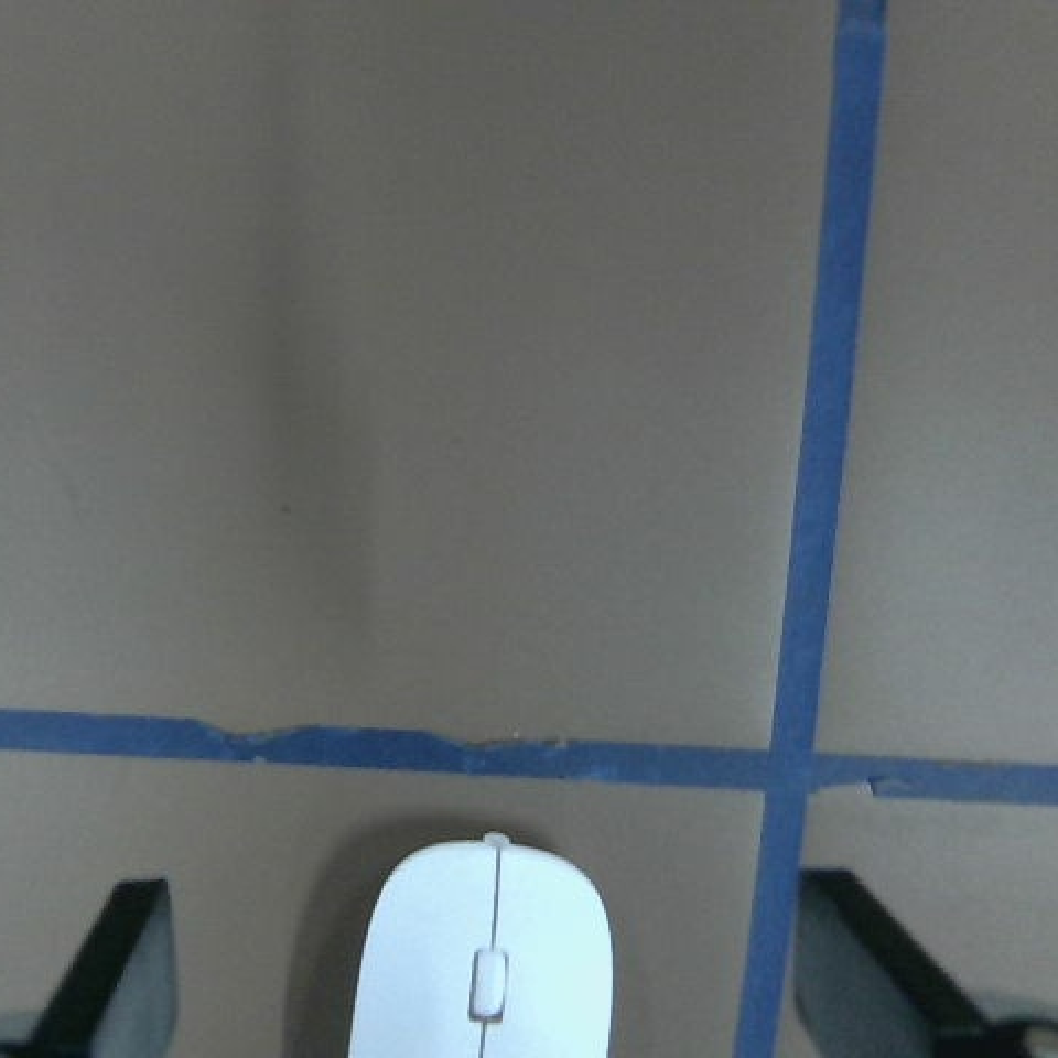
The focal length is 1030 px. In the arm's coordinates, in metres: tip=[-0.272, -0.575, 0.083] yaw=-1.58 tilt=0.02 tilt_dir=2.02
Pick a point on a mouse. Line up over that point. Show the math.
Mouse: at (488, 948)
Spot straight below the gripper: (458, 742)
Gap right in the picture ≈ 0.005 m
Gap up in the picture ≈ -0.041 m
Picture right, in the arm's axes = (cos(yaw), sin(yaw)) = (cos(-1.58), sin(-1.58)) = (-0.009, -1.000)
Picture up, in the arm's axes = (-sin(yaw), cos(yaw)) = (1.000, -0.009)
Move = gap right * picture right + gap up * picture up = 0.005 * (-0.009, -1.000) + (-0.041) * (1.000, -0.009) = (-0.041, -0.005) m
New position = tip + move = (-0.272, -0.575) + (-0.041, -0.005) = (-0.313, -0.580) m
Length of the move = sqrt((-0.041)^2 + (-0.005)^2) = 0.041 m
Already lined up (within 0.02 m)? 0.041 >= 0.02, so no
